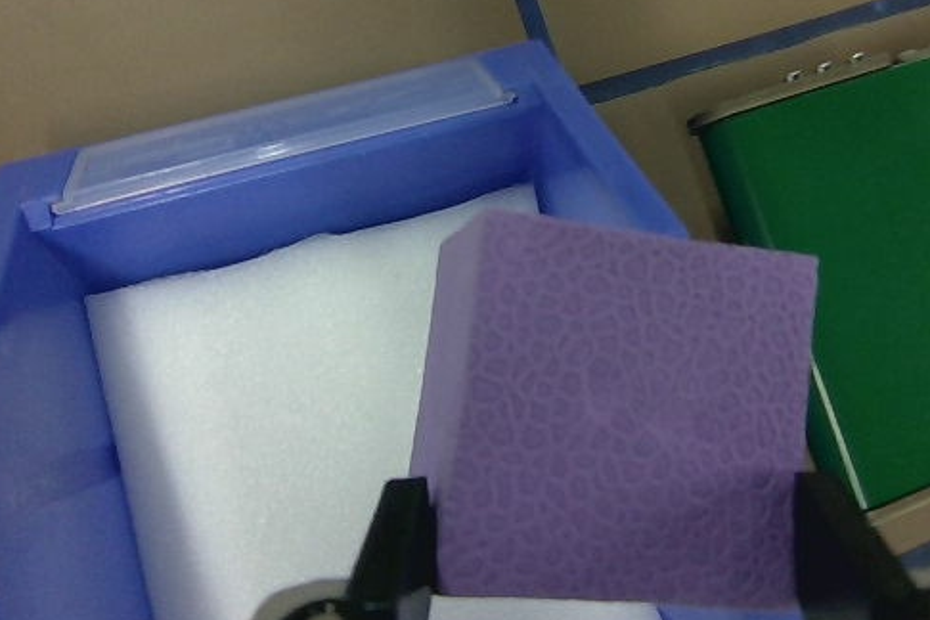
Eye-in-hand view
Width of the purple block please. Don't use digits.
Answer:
seven centimetres
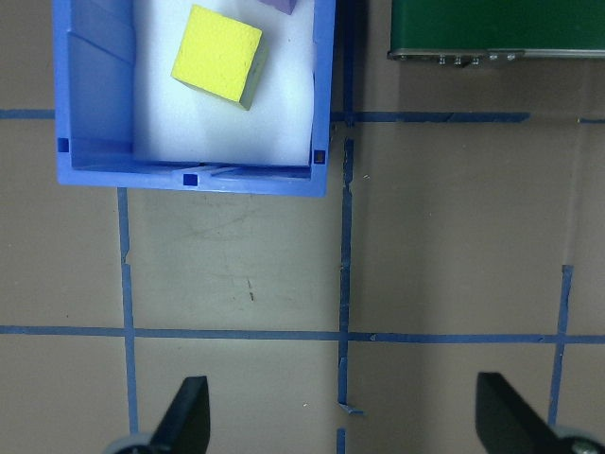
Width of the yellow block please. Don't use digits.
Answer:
six centimetres
